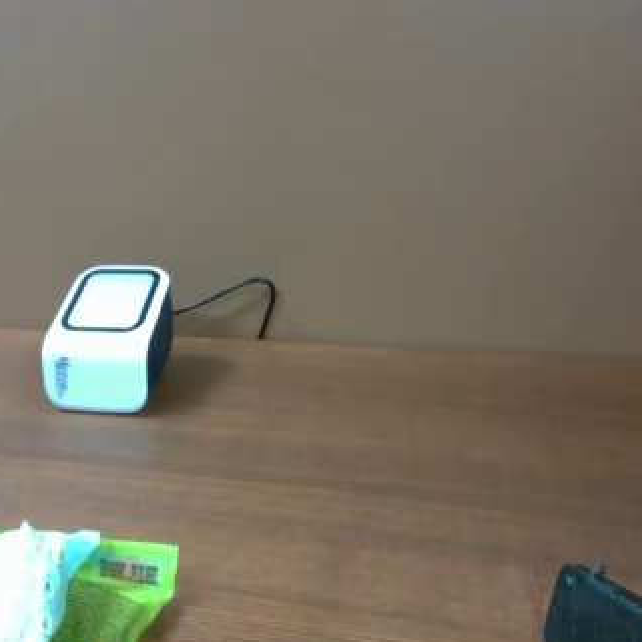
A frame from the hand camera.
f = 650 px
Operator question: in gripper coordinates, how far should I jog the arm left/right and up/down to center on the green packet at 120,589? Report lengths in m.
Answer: Left by 0.059 metres, then down by 0.166 metres.
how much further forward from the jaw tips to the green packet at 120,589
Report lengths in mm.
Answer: 171 millimetres.
